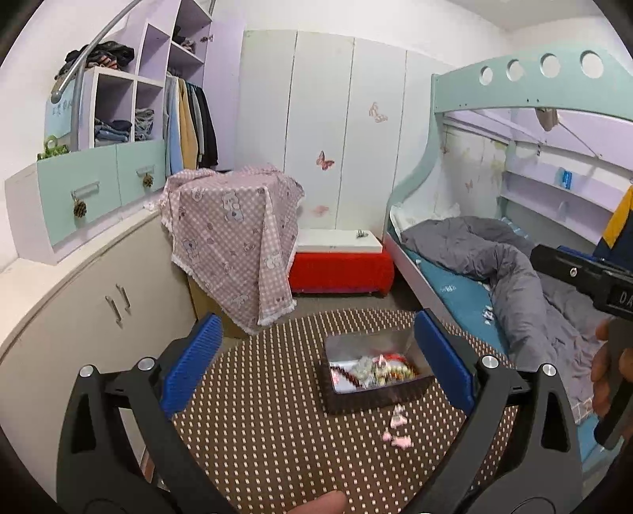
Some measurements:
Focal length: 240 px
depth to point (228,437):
0.212 metres.
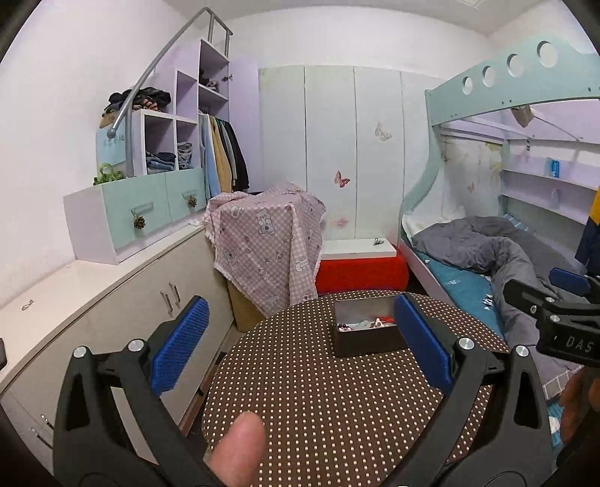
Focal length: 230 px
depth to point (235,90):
1.517 metres.
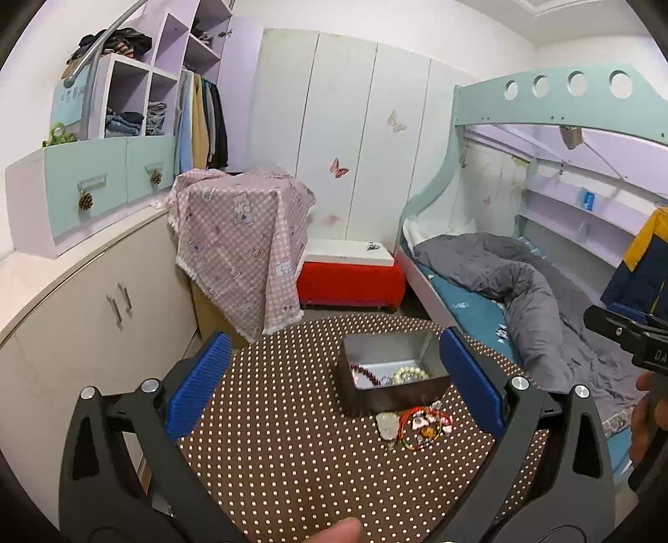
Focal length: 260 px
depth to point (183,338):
1.031 metres.
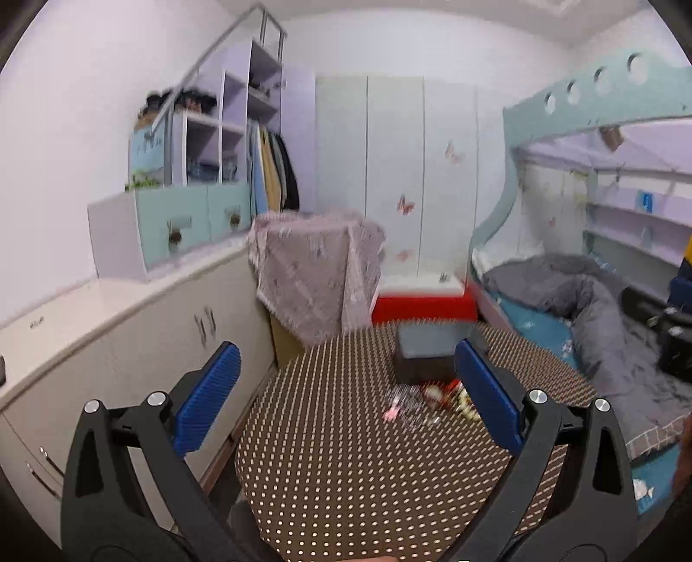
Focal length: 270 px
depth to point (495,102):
1.470 metres.
